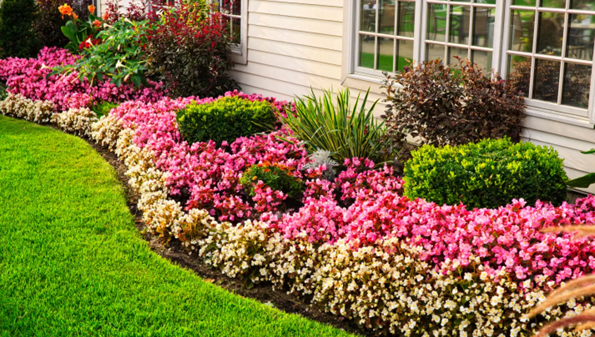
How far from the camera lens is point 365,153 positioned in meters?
5.97

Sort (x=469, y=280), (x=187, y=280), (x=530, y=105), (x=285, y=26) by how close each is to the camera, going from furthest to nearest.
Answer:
1. (x=285, y=26)
2. (x=530, y=105)
3. (x=187, y=280)
4. (x=469, y=280)

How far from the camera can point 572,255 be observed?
354cm

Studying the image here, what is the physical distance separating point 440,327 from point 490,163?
1.39m

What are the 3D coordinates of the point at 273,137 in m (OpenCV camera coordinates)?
(-0.25, -0.32, 6.34)

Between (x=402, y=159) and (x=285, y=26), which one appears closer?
(x=402, y=159)

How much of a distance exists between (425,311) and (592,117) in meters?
2.31

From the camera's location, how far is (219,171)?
18.8 ft

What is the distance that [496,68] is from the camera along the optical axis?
17.6ft

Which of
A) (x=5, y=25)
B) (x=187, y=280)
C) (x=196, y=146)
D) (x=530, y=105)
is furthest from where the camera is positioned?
(x=5, y=25)

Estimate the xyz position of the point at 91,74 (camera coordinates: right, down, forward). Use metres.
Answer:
(-3.16, -1.44, 9.31)

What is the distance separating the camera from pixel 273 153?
5.81m

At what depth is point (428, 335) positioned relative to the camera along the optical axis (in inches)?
138

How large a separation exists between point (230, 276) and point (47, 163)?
342 centimetres

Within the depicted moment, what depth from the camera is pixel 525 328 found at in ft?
10.8

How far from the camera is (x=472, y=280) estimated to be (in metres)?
3.50

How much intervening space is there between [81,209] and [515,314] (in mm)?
3760

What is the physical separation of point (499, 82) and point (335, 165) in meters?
1.66

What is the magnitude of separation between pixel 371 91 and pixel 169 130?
2351mm

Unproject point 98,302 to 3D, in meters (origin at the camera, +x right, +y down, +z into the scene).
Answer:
(-1.24, 0.84, 3.80)

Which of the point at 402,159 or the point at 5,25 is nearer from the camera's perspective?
the point at 402,159

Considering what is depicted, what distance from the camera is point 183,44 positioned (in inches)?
327
